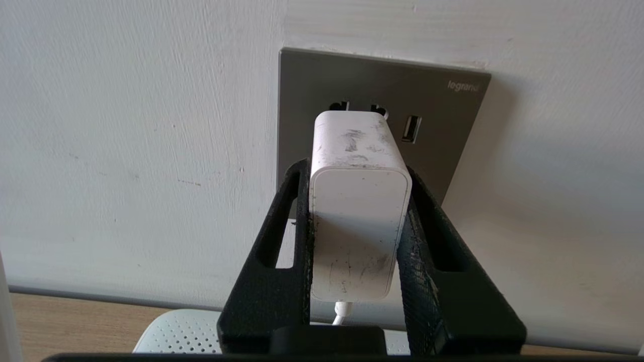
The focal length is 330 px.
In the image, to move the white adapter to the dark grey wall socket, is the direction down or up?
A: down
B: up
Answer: B
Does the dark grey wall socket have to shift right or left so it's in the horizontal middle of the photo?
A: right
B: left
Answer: B
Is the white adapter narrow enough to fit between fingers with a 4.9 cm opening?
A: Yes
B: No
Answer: A
